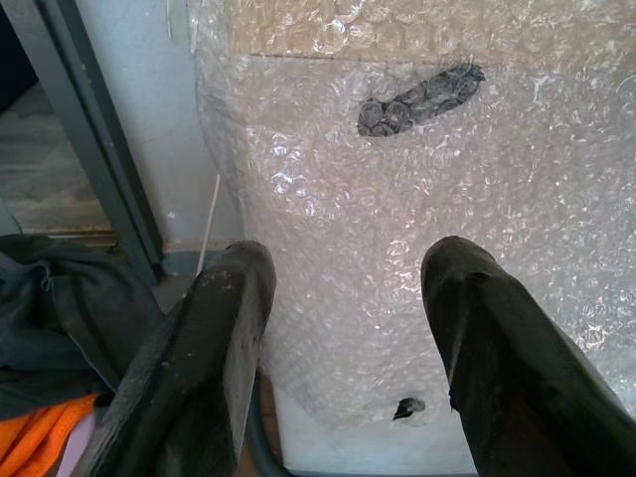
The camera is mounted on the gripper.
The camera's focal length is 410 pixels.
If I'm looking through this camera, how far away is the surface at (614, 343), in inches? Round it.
10 inches

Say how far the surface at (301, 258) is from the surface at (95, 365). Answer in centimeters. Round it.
14 centimeters

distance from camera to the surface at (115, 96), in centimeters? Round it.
73 centimeters

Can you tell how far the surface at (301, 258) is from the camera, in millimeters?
235 millimeters

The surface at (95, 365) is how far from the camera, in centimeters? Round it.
24 centimeters

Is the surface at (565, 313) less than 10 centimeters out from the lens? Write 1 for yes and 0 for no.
0

